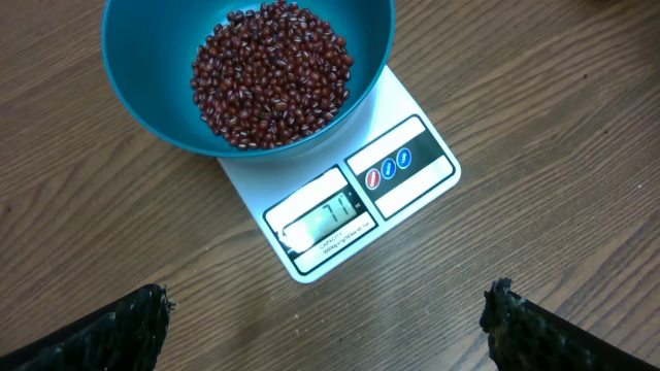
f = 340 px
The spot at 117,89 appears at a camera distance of 0.18m.
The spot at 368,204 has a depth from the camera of 0.25m.
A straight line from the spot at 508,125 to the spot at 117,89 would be 0.28m long.
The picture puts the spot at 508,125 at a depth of 0.28m.
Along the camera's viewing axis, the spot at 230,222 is 0.27m out.
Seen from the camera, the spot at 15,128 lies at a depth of 0.29m.
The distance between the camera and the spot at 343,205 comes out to 0.25m.
